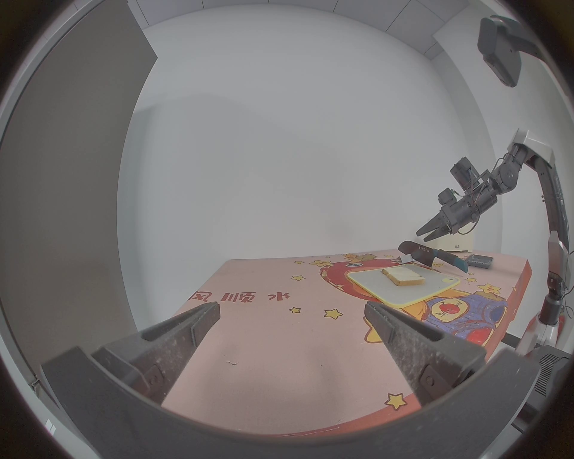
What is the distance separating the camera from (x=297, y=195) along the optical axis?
64.7 centimetres

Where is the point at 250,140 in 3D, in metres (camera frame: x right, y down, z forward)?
(-0.164, -0.380, 0.603)

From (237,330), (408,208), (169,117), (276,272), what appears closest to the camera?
(237,330)

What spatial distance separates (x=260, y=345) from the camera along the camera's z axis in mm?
169

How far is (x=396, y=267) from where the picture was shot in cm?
42.2

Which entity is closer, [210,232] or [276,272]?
[276,272]

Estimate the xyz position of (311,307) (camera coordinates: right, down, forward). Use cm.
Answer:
(4.1, 13.9, 26.0)

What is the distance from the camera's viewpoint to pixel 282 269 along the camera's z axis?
496mm

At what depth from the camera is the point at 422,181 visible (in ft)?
2.453

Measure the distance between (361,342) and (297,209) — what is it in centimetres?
54.2

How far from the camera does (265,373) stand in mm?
126

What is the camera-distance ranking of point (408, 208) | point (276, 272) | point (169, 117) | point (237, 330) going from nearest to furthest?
point (237, 330), point (276, 272), point (169, 117), point (408, 208)

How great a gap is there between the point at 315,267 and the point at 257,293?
239mm

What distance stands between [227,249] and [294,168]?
436 millimetres

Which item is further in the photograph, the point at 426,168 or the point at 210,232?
the point at 426,168

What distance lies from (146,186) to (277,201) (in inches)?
24.02

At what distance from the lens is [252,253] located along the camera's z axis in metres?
0.631

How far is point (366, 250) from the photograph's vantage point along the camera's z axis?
702 mm

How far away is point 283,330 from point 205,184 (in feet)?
2.001

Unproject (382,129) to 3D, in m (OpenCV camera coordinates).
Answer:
(0.515, -0.553, 0.691)

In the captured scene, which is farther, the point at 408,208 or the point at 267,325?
the point at 408,208

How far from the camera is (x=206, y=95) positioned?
0.552m

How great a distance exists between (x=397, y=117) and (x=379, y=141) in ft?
0.911
